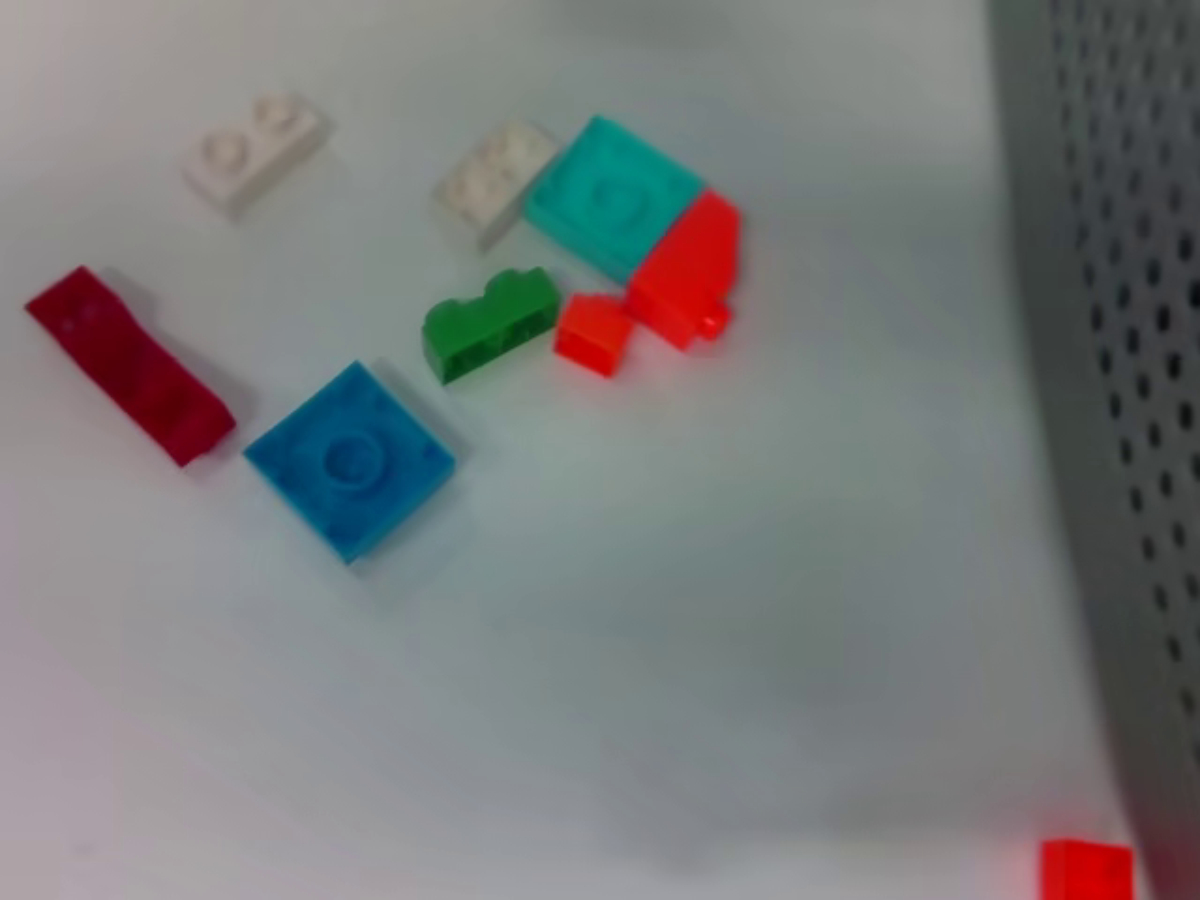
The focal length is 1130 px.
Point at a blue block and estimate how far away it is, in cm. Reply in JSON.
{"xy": [351, 460], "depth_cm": 24.2}
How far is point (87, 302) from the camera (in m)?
0.246
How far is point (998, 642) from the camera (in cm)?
25.7
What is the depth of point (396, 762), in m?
0.232
